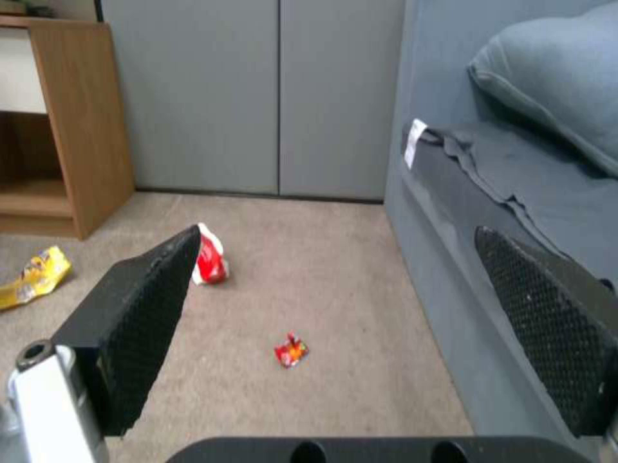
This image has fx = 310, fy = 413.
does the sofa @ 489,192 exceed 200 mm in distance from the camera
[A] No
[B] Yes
[B]
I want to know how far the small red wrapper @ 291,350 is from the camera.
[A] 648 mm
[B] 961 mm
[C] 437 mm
[A]
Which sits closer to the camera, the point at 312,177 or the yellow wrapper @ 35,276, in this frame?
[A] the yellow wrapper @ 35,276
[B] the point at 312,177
[A]
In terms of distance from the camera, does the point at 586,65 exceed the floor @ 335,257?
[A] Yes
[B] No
[B]
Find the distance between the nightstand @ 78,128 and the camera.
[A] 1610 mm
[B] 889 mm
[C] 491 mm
[B]
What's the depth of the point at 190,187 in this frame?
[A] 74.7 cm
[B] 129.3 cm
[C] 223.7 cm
[B]
